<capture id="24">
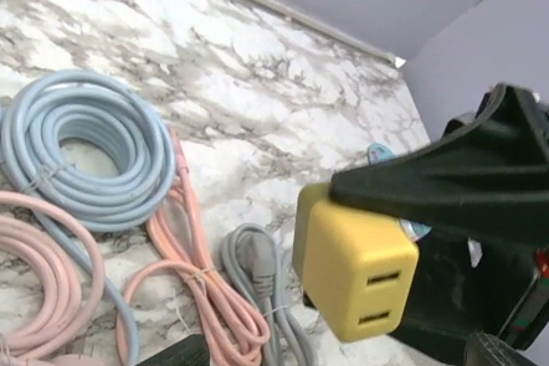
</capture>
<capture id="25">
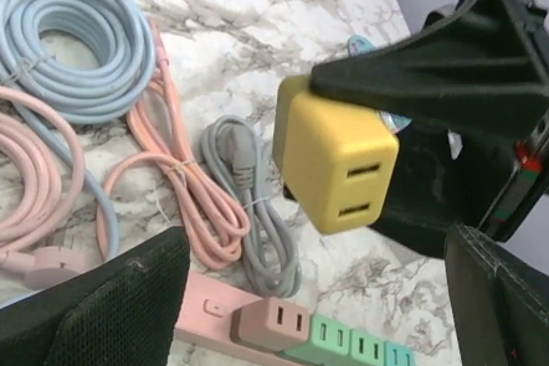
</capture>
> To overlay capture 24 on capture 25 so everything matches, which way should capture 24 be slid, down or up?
up
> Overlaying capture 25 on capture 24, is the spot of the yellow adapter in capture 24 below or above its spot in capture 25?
below
